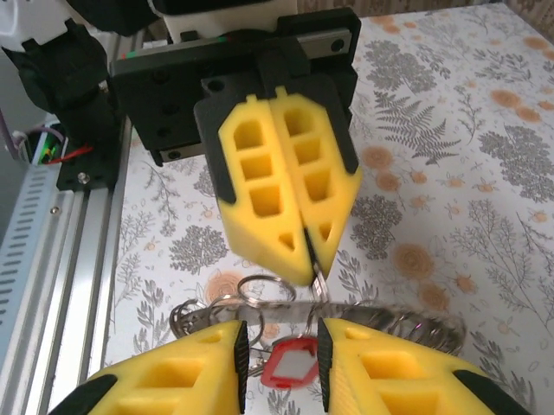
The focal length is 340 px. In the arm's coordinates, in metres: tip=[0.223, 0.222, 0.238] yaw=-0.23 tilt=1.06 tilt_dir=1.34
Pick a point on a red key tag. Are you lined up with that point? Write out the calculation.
Red key tag: at (291, 367)
Spot straight below the gripper: (283, 365)
Offset right in the image ≈ 0.003 m
Offset up in the image ≈ -0.001 m
Image right, in the arm's axes = (cos(yaw), sin(yaw)) = (cos(-0.23), sin(-0.23)) = (0.974, -0.228)
Image up, in the arm's axes = (-sin(yaw), cos(yaw)) = (0.228, 0.974)
Move = offset right × image right + offset up × image up = 0.003 × (0.974, -0.228) + (-0.001) × (0.228, 0.974) = (0.003, -0.002) m
New position = tip + move = (0.223, 0.222) + (0.003, -0.002) = (0.226, 0.220) m
Distance to move = √(0.003² + (-0.002)²) = 0.004 m
Lined up (within 0.02 m)? 0.004 < 0.02, so yes
